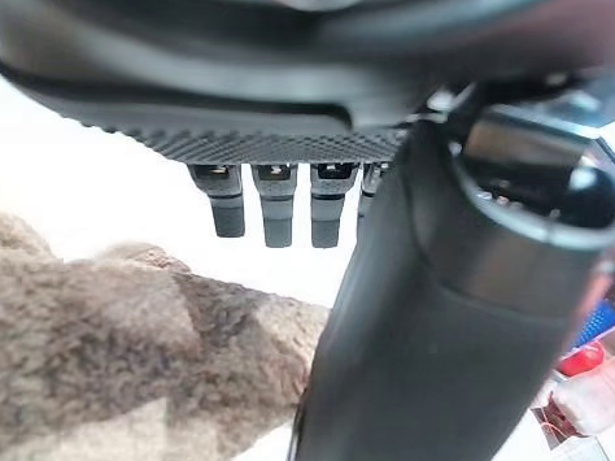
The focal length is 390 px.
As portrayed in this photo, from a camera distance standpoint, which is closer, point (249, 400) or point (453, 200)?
point (453, 200)

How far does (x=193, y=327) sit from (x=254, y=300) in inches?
0.65

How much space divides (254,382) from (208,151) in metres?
0.052

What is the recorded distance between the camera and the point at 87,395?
7.3 centimetres

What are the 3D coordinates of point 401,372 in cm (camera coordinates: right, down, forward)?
(1.6, 2.4, 6.4)

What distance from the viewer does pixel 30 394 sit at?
68 millimetres

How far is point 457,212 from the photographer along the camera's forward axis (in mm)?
54

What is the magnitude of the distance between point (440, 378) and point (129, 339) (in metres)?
0.061

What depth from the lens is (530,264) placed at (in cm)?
5.2

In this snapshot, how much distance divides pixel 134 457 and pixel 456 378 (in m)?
0.067

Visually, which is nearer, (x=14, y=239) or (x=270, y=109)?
(x=270, y=109)

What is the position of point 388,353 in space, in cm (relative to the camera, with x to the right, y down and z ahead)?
(1.3, 2.0, 6.3)

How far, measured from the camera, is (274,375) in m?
0.088

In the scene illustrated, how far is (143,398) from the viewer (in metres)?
0.079

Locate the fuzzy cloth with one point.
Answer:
(24, 364)

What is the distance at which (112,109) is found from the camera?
0.204 feet

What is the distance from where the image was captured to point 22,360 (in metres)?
0.069
